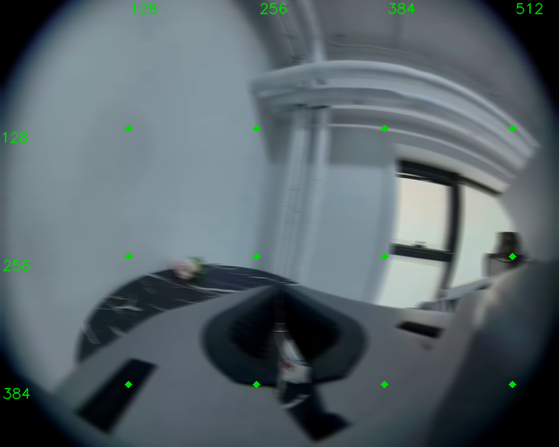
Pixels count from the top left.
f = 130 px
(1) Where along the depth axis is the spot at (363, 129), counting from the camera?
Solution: about 971 mm
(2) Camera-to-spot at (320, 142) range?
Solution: about 903 mm
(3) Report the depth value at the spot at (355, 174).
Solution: about 1012 mm
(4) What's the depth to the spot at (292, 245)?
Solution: about 987 mm
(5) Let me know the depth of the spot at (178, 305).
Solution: about 344 mm
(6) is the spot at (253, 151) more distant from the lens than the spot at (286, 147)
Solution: no
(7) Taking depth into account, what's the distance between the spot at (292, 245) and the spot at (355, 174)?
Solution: about 820 mm
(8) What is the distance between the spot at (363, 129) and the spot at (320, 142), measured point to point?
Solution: about 548 mm
